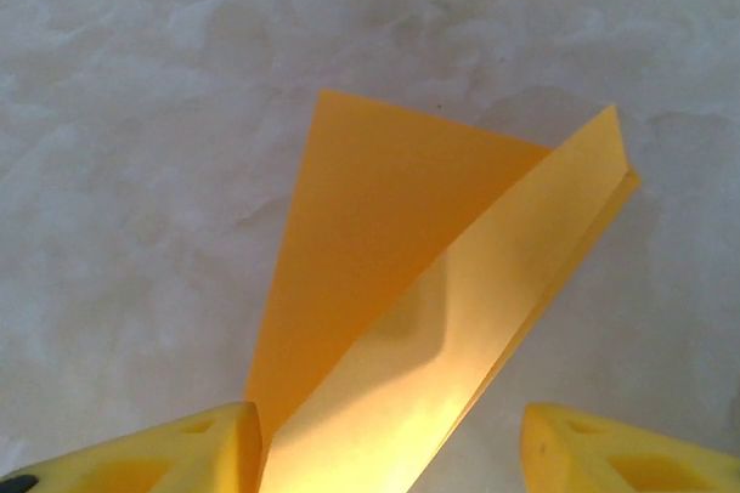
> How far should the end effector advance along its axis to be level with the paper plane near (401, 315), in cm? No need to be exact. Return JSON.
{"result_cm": 2}
